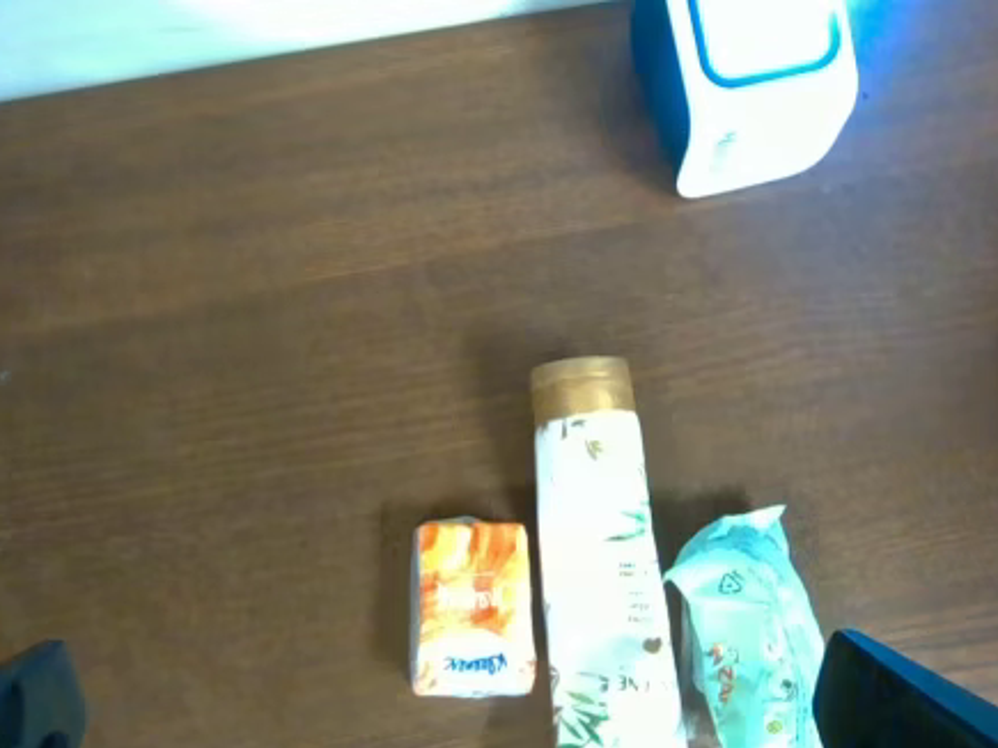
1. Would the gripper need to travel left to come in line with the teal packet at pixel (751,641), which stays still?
No
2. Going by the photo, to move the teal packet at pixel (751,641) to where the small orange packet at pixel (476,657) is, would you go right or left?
Left
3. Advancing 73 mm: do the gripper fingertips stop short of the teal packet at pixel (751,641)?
Yes
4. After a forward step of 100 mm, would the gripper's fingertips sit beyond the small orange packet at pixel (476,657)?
No
